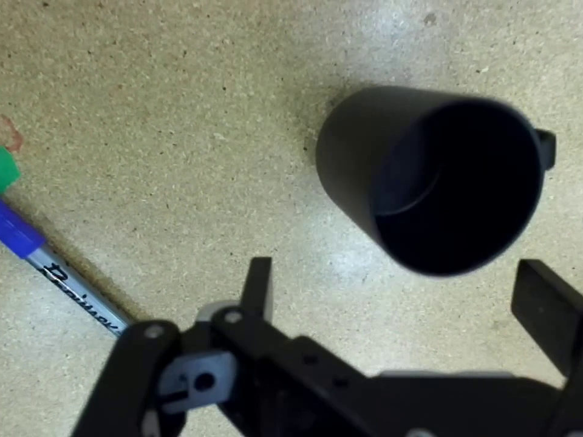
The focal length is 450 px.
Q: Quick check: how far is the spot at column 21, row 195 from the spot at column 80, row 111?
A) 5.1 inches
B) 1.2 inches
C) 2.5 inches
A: C) 2.5 inches
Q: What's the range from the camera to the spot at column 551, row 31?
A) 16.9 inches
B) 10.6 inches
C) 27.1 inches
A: B) 10.6 inches
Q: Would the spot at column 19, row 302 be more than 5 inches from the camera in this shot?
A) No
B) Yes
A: B) Yes
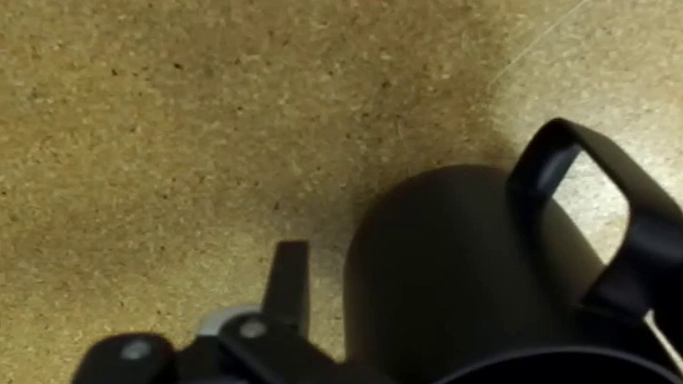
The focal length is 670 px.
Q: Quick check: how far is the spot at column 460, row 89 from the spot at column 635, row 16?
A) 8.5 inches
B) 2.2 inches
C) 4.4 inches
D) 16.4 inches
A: B) 2.2 inches
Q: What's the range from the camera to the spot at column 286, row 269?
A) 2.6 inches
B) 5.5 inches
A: B) 5.5 inches
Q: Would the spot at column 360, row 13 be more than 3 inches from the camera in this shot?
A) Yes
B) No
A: A) Yes
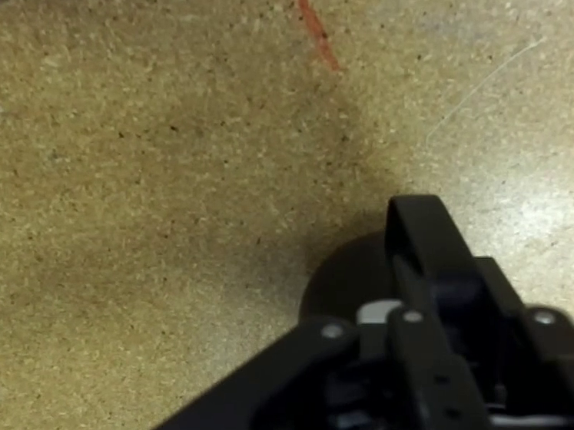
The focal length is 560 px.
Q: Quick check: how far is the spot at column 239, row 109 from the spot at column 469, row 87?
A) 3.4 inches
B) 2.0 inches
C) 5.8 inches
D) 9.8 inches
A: A) 3.4 inches
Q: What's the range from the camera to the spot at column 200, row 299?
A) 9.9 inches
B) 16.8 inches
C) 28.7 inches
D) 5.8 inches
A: A) 9.9 inches
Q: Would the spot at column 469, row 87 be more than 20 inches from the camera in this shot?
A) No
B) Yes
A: A) No
